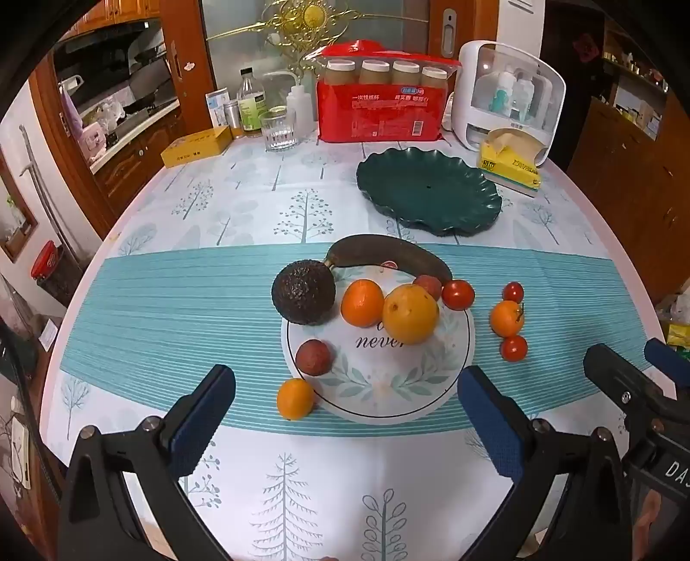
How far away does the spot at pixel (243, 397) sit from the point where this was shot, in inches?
Approx. 8.9 inches.
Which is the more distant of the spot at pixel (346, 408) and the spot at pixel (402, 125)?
The spot at pixel (402, 125).
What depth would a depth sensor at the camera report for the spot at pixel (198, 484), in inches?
Approx. 6.8 inches.
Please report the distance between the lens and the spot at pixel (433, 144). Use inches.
Approx. 20.9 inches.
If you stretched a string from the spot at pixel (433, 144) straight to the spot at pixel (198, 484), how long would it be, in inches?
Approx. 28.7 inches.
